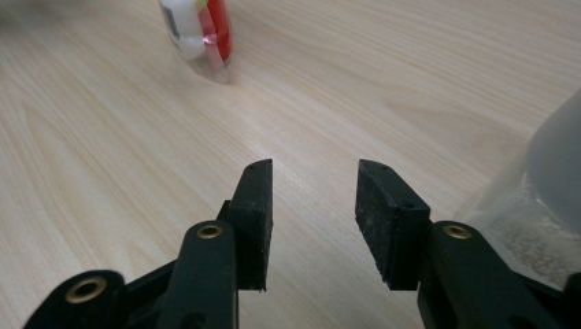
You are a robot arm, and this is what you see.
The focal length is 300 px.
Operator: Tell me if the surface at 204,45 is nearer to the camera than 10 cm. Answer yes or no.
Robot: no
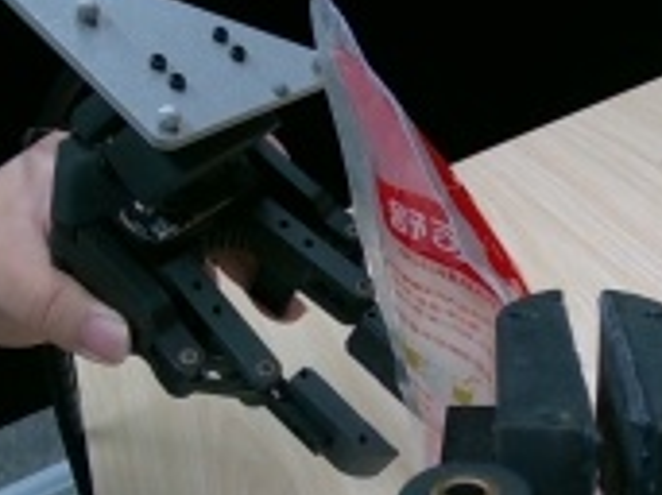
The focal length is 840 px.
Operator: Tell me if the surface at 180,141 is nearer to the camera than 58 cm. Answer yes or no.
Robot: yes
